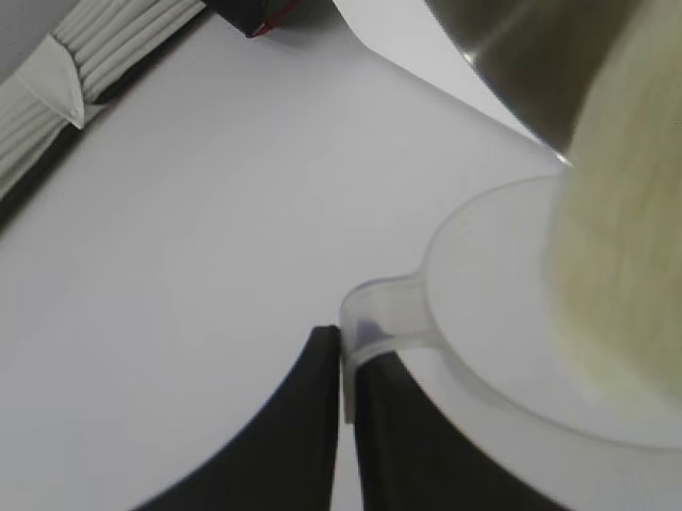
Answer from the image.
> Roughly how far is the spot at (328, 106) from the spot at (16, 449) in the actual scene?
(A) 10.3 cm
(B) 16.6 cm
(C) 26.8 cm
(D) 43.4 cm
(D) 43.4 cm
> Roughly how far is the spot at (134, 384) from the spot at (126, 226) in the actual scene?
(A) 6.1 cm
(B) 11.0 cm
(C) 19.7 cm
(C) 19.7 cm
> Roughly how far is the spot at (190, 161) from the spot at (172, 378) in the actual scene?
(A) 5.6 cm
(B) 54.5 cm
(C) 25.6 cm
(D) 12.0 cm
(C) 25.6 cm
> The spot at (190, 161) or the spot at (16, 449): which one is farther away from the camera?
(A) the spot at (190, 161)
(B) the spot at (16, 449)
(A) the spot at (190, 161)
> Depth of the spot at (134, 384) from the viewer?
(A) 23.1 cm
(B) 10.5 cm
(C) 50.7 cm
(D) 4.8 cm
(C) 50.7 cm
> distance from camera to the spot at (126, 226)?
(A) 121.0 cm
(B) 63.0 cm
(C) 17.1 cm
(D) 32.8 cm
(B) 63.0 cm
> Need depth of the spot at (172, 378) from the camera.
(A) 31.6 cm
(B) 49.3 cm
(B) 49.3 cm
